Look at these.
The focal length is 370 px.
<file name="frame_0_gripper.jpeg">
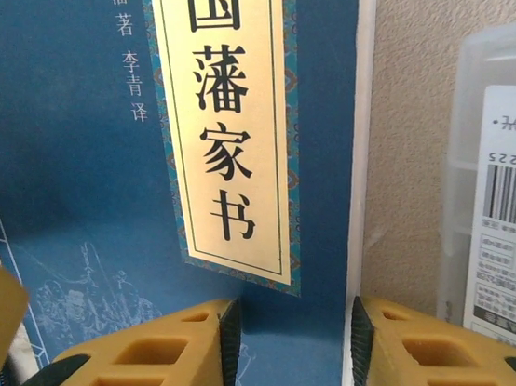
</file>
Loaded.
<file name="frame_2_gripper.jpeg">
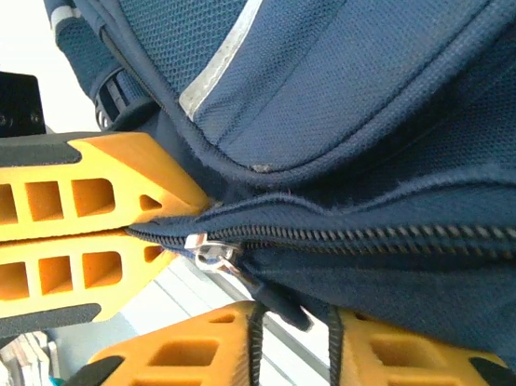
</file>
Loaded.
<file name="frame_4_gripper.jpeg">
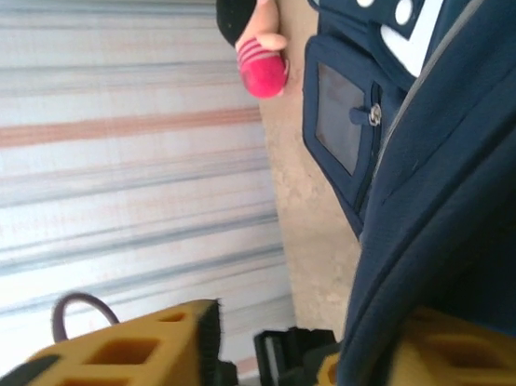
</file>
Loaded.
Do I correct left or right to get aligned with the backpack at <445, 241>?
Right.
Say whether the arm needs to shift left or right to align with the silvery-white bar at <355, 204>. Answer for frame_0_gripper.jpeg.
My answer: right.
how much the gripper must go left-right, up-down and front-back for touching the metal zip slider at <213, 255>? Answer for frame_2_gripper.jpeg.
It needs 0.9 inches left, 0.5 inches up and 0.4 inches forward.
